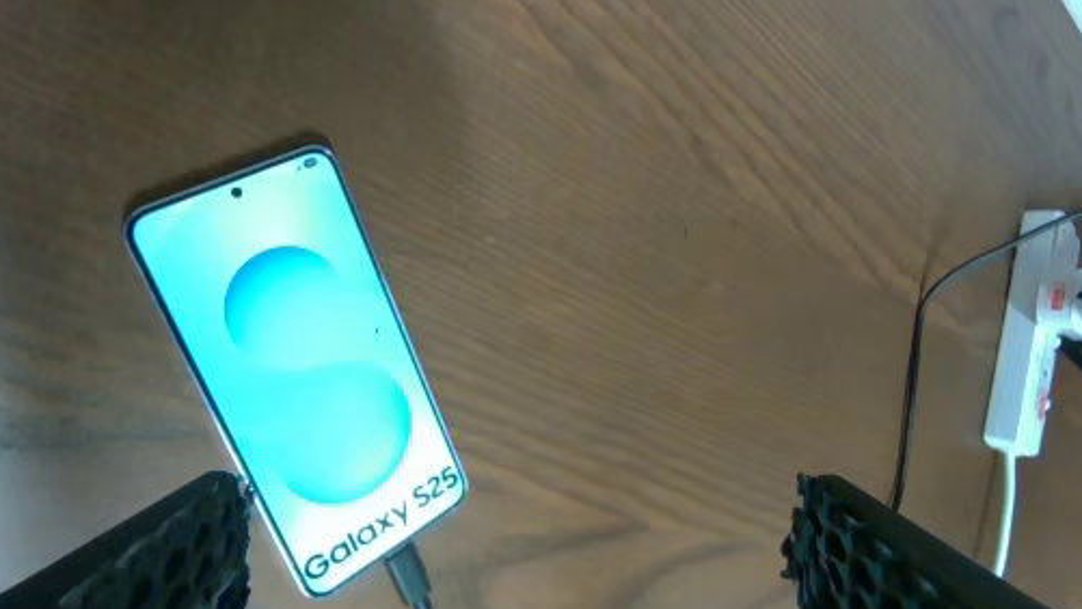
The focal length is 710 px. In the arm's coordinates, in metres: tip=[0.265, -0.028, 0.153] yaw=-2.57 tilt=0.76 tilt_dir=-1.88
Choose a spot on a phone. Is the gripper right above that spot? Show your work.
Phone: at (249, 247)
Spot straight below the gripper: (219, 368)
Offset right in the image ~ 0.008 m
Offset up in the image ~ 0.039 m
Image right, in the arm's axes = (cos(yaw), sin(yaw)) = (cos(-2.57), sin(-2.57)) = (-0.841, -0.541)
Image up, in the arm's axes = (-sin(yaw), cos(yaw)) = (0.541, -0.841)
Move = offset right * image right + offset up * image up = 0.008 * (-0.841, -0.541) + 0.039 * (0.541, -0.841) = (0.014, -0.037) m
New position = tip + move = (0.265, -0.028) + (0.014, -0.037) = (0.279, -0.065) m
Distance to move = sqrt(0.014**2 + (-0.037)**2) = 0.040 m
Lined up (within 0.02 m)? 0.040 >= 0.02, so no
